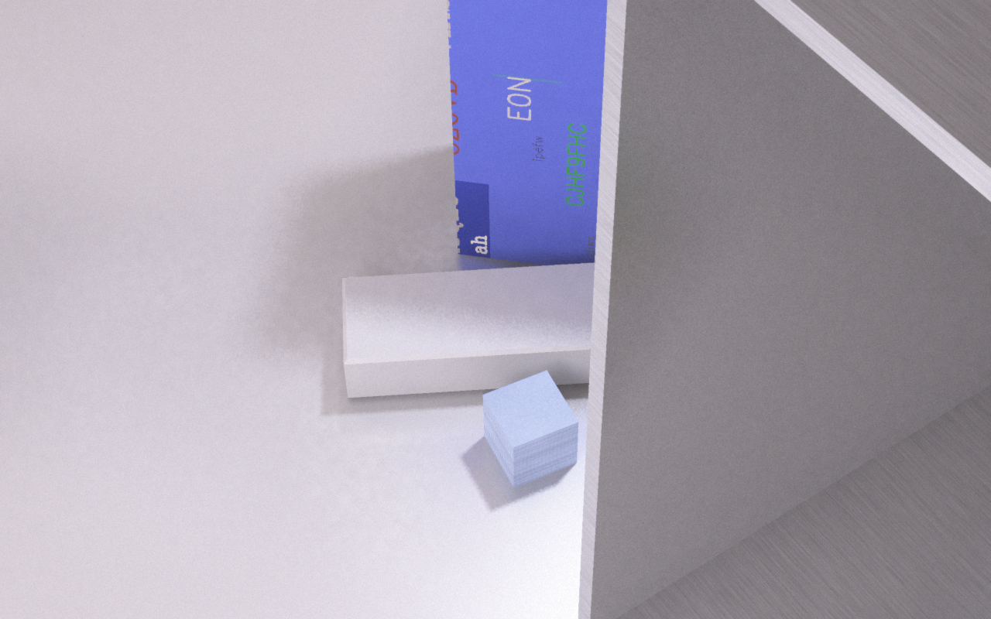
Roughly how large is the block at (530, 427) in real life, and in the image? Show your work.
Physical size ≈ 3.4 cm
Endpoints: (513, 383), (549, 473)
Size in the image = √((549 − 513)² + (473 − 383)²) = 97 px
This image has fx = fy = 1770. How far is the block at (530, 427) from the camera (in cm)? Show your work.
Distance from the camera = focal length × physical size ÷ size in the image = 1770 × 3.4 ÷ 97 = 62.0 cm
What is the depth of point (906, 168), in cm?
49.0
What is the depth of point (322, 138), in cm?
73.1
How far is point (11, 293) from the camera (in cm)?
68.0
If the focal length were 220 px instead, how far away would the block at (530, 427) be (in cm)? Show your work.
Distance from the camera = focal length × physical size ÷ size in the image = 220 × 3.4 ÷ 97 = 7.7 cm
